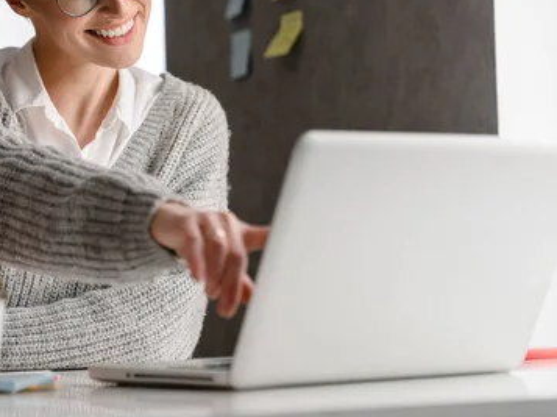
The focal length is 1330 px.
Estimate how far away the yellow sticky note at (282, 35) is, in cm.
281.4
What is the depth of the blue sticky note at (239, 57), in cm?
300.6
